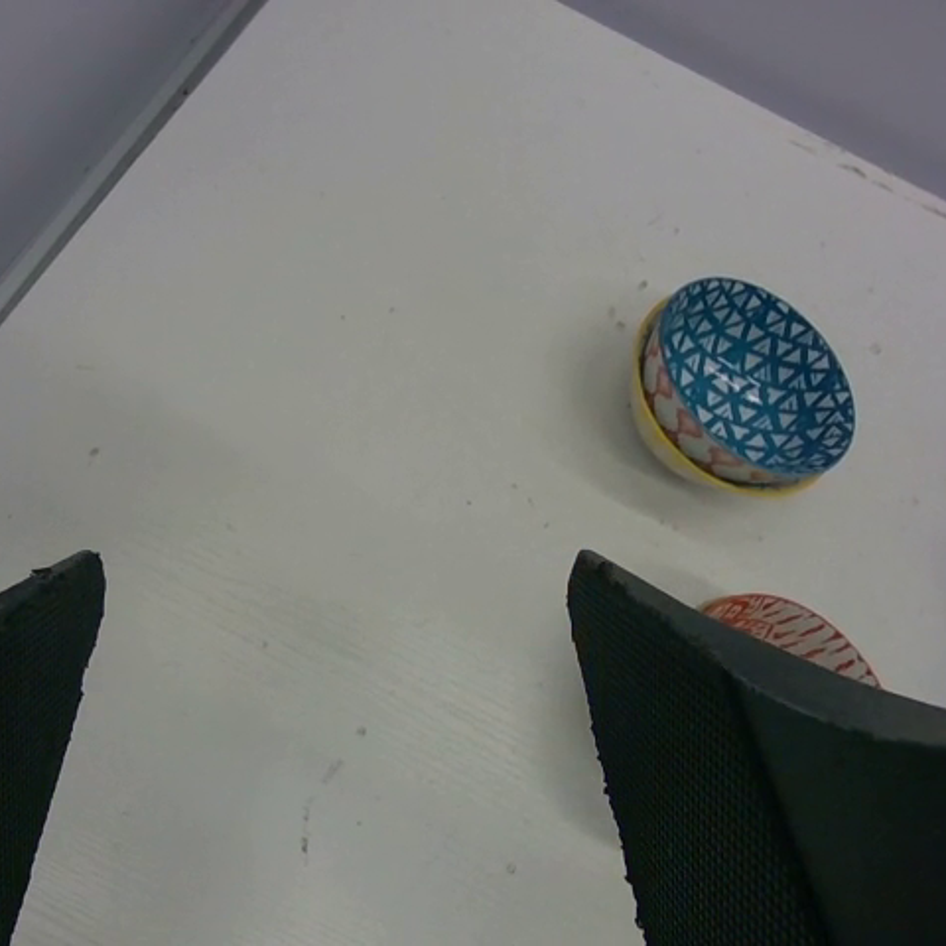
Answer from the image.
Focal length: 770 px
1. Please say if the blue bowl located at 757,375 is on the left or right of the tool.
right
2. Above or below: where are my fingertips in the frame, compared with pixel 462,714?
above
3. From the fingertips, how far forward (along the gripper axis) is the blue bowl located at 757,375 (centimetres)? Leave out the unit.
25.3
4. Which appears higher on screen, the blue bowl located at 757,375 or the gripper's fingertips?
the blue bowl located at 757,375
